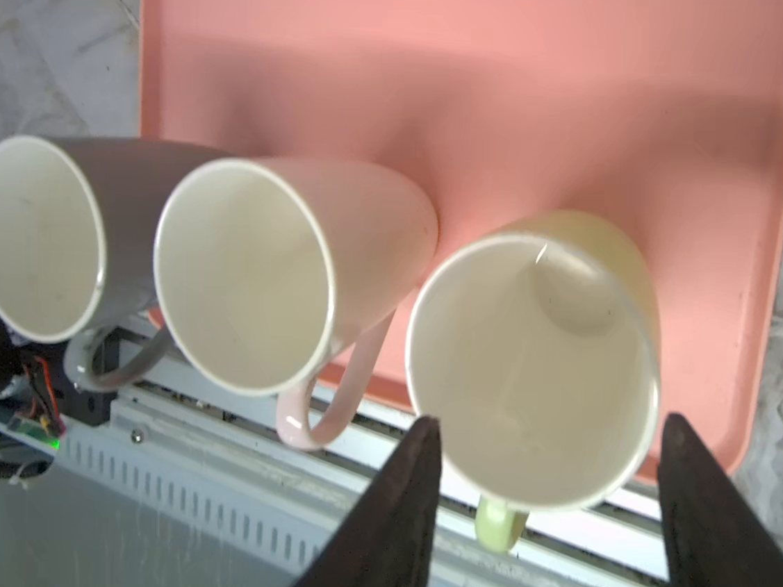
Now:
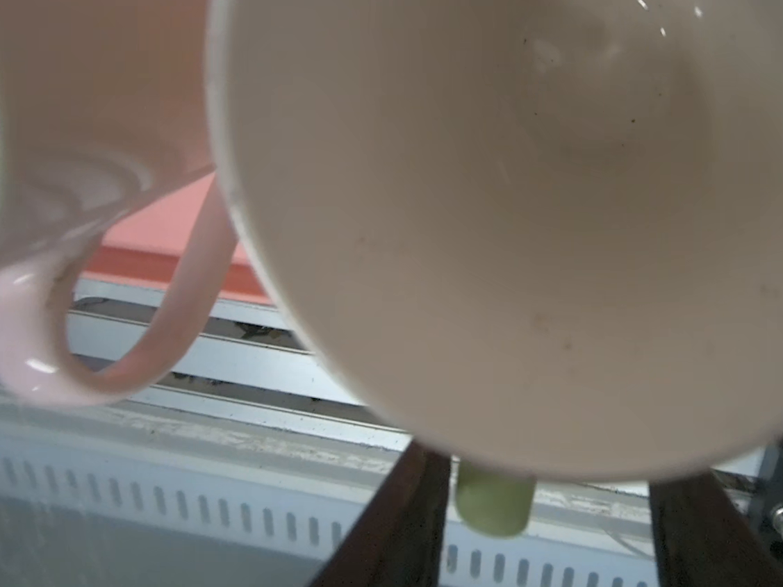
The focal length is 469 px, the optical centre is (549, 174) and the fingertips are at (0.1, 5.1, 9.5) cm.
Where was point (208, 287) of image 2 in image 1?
[358, 389]
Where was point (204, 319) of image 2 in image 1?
[355, 407]
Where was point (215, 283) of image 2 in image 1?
[362, 387]
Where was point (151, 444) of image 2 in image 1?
[278, 493]
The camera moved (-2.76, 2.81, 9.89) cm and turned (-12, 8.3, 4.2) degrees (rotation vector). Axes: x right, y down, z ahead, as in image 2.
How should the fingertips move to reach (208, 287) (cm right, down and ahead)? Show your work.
In image 1: (358, 389)
Lens distortion: small
With the camera's turn undone = (358, 389) rotated by (12, -8.3, -4.2) degrees = (305, 305)
Parallax in x = 305 - 208 = 97 px
Pixels from centre = 305 - 549 = -244 px
Depth = (focal length · move right - pixels from centre · move ahead) / parallax = (469 · (-2.76) - (-244) · 9.89) / 97 = (-1294.44 - (-2413.16)) / 97 = 1118.72 / 97 = 11.5 cm
Right of the camera ≈ -8.4 cm
Down from the camera ≈ 2.6 cm
From the fingertips = (right, down, depth) - fingertips = (-8.4, 2.6, 11.5) - (0.1, 5.1, 9.5) = (-8.5, -2.5, 2.0) cm
Is that point where the fingertips would close? no
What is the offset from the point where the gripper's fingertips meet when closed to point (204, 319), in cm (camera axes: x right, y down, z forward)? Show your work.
In image 1: (355, 407)
Lens distortion: small
With the camera's turn undone = (355, 407) rotated by (12, -8.3, -4.2) degrees = (304, 321)
Parallax in x = 304 - 204 = 100 px
Pixels from centre = 304 - 549 = -245 px
Depth = (focal length · move right - pixels from centre · move ahead) / parallax = (469 · (-2.76) - (-245) · 9.89) / 100 = (-1294.44 - (-2423.05)) / 100 = 1128.61 / 100 = 11.3 cm
Right of the camera ≈ -8.3 cm
Down from the camera ≈ 3.2 cm
From the fingertips = (right, down, depth) - fingertips = (-8.3, 3.2, 11.3) - (0.1, 5.1, 9.5) = (-8.4, -1.9, 1.8) cm
Is that point where the fingertips would close? no
